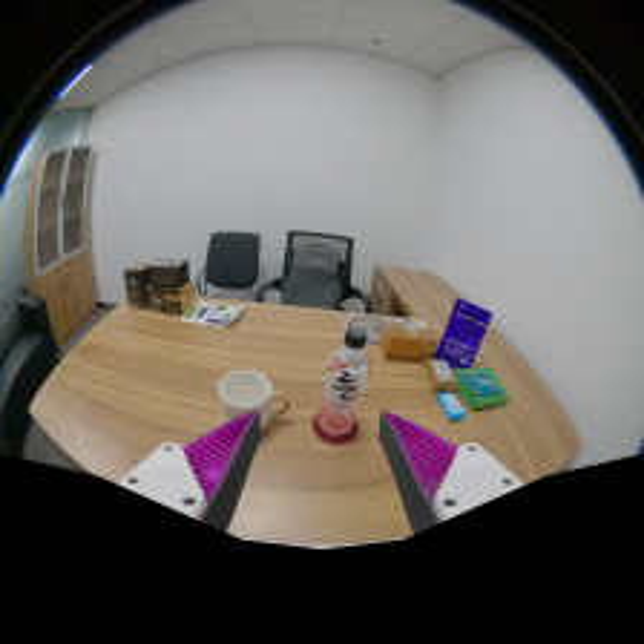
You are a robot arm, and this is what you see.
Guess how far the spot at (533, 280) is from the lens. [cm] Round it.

I'd estimate 75 cm.

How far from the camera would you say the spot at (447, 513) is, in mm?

Roughly 54 mm from the viewpoint.

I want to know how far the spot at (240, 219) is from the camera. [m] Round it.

I'd say 1.69 m.

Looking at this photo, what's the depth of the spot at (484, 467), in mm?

Close to 73 mm.

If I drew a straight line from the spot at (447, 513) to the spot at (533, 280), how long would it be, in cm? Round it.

Looks like 112 cm.

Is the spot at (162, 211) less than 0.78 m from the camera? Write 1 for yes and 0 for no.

0

